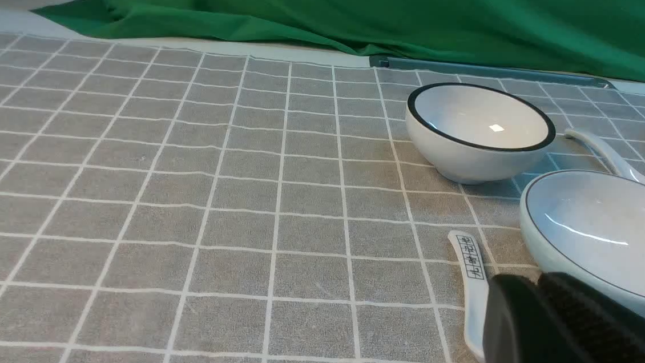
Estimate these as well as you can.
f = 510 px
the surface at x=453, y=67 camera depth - 24.4 in.
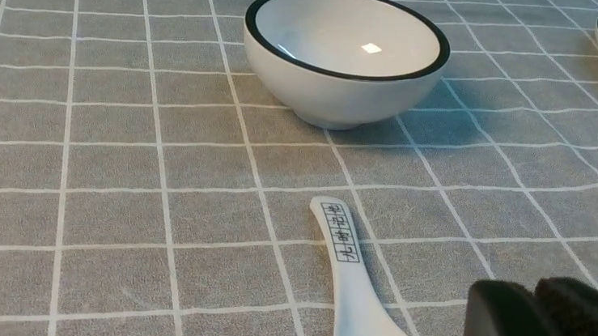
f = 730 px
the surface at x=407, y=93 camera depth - 15.2 in.
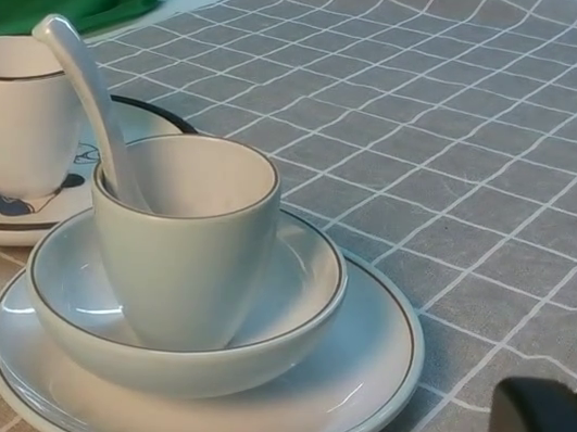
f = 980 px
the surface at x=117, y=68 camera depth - 29.6 in.
